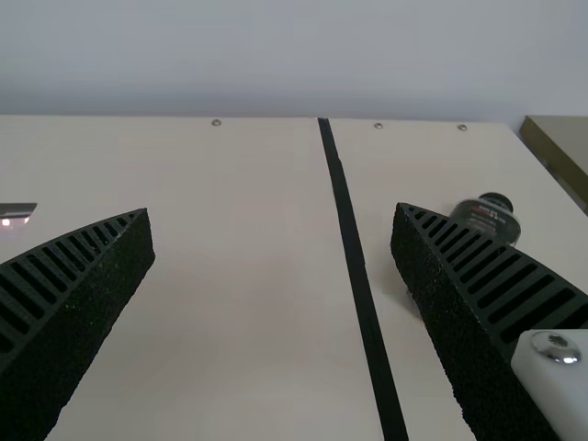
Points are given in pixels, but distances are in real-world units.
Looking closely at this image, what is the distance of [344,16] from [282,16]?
0.09 meters

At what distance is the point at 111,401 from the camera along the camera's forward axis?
0.905 feet

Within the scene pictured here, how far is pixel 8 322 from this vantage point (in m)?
0.07

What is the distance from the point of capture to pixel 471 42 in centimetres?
55.6

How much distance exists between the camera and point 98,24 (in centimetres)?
50.3

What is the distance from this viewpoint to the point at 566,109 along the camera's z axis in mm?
642

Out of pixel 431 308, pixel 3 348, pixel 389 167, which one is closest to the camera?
pixel 3 348

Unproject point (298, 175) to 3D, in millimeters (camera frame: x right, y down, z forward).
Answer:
(4, -58, 474)

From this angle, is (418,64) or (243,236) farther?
(418,64)

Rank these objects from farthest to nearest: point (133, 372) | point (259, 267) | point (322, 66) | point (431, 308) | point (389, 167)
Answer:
point (322, 66), point (389, 167), point (259, 267), point (133, 372), point (431, 308)

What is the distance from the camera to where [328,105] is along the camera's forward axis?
24.18 inches

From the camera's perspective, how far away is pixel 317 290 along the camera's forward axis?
0.35 m

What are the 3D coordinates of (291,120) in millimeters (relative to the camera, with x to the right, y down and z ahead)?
(-5, -157, 570)

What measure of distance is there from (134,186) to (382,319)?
331 millimetres

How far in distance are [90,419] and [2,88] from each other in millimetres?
549

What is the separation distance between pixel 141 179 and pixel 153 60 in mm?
212

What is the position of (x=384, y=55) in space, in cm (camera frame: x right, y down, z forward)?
(14.1, -25.8, 56.2)

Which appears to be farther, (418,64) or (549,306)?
(418,64)

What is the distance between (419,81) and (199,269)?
1.548ft

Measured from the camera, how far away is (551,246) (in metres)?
0.41

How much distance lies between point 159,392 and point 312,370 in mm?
124

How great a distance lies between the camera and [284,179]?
0.47 m

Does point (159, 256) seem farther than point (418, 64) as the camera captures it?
No
